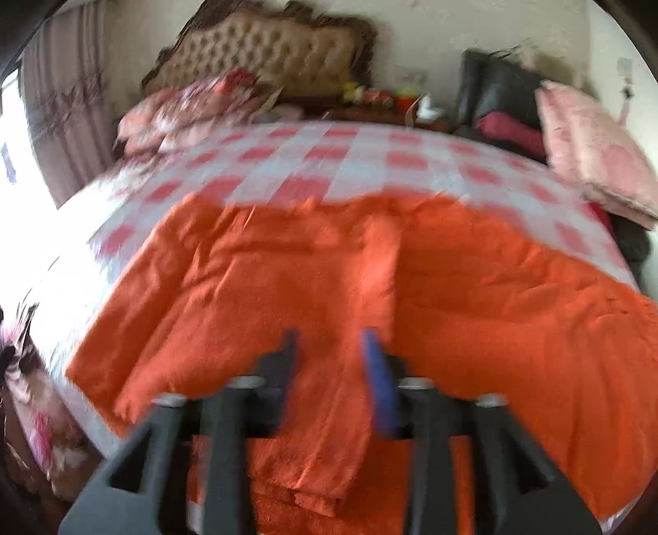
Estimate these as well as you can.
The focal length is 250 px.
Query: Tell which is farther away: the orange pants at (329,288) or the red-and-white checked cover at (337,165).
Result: Looks like the red-and-white checked cover.
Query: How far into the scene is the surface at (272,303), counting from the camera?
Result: Looks like 159 mm.
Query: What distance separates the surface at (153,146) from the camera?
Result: 1241 mm, roughly.
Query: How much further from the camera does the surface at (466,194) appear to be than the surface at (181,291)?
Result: That's about 86 mm.
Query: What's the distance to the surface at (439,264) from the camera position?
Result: 173 mm or so.
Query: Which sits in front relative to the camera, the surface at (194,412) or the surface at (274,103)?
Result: It's the surface at (194,412).
